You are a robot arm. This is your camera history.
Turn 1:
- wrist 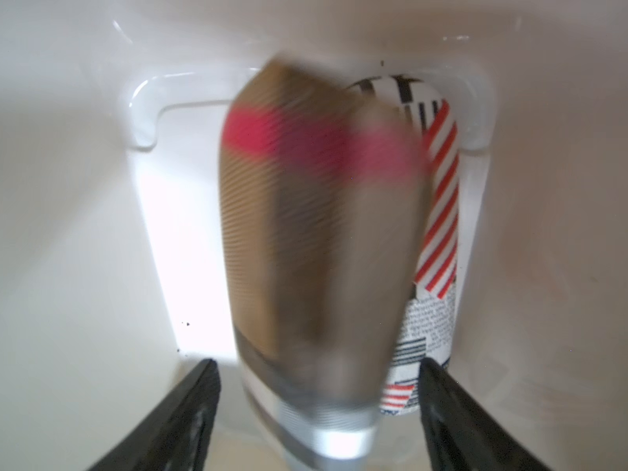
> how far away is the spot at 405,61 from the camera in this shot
About 4.0 in
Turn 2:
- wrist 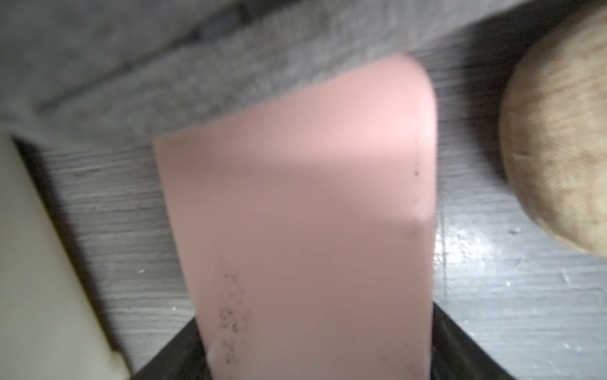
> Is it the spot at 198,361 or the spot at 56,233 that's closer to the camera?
The spot at 198,361
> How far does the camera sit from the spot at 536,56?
About 1.9 in
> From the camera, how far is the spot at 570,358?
About 3.4 in
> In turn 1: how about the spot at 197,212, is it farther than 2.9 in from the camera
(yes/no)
Yes
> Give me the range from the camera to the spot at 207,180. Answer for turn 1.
About 5.4 in
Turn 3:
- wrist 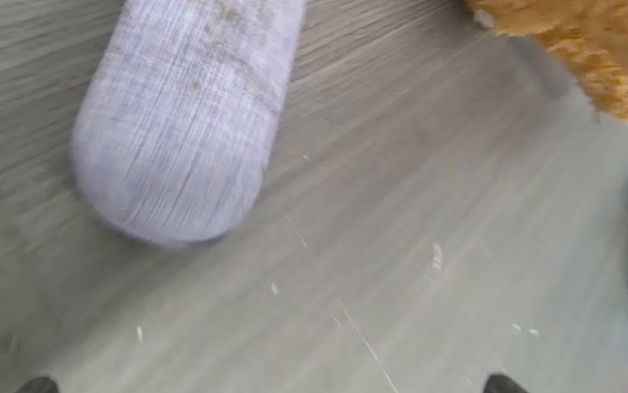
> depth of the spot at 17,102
About 4.8 in
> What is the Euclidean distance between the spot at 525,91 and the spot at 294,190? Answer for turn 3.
About 9.5 in
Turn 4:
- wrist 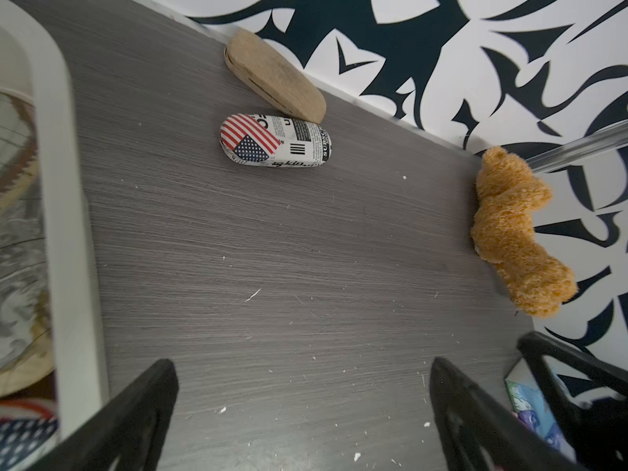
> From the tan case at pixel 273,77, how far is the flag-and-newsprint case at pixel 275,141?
About 3.8 in
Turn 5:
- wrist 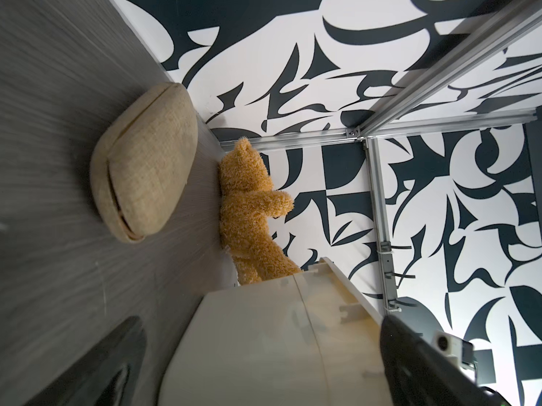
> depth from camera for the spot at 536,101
About 27.3 in
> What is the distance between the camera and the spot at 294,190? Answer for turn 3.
About 7.4 in
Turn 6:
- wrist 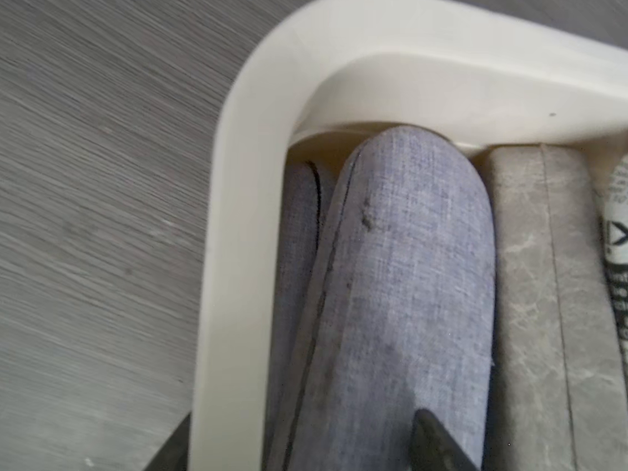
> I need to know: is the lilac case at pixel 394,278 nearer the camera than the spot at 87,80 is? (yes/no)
Yes
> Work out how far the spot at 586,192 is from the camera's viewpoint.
About 5.4 in
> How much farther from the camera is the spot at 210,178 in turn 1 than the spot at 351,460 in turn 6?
1.6 in
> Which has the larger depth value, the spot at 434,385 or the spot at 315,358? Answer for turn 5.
The spot at 315,358
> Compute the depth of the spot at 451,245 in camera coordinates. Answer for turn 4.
About 21.8 in
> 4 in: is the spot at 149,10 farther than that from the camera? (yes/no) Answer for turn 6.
Yes
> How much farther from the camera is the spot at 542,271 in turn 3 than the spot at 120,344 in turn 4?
2.5 in
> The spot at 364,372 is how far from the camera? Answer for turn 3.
About 7.7 in
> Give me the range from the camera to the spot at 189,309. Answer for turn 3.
About 5.9 in
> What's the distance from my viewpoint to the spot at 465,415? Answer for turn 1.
About 2.7 in
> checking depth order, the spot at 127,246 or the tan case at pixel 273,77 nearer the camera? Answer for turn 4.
The spot at 127,246
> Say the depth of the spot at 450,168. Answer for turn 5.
About 30.1 in
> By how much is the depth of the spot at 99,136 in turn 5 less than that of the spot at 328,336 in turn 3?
2.1 in
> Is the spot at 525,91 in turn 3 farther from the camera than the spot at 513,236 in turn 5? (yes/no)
No
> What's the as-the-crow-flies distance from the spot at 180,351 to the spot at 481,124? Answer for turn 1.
About 9.2 in
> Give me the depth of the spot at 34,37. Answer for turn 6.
About 7.9 in
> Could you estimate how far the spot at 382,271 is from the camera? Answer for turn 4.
About 17.5 in
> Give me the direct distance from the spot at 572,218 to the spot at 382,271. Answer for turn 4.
About 21.3 in
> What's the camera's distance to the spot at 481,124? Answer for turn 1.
About 4.3 in
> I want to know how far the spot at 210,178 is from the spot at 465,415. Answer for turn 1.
About 5.3 in
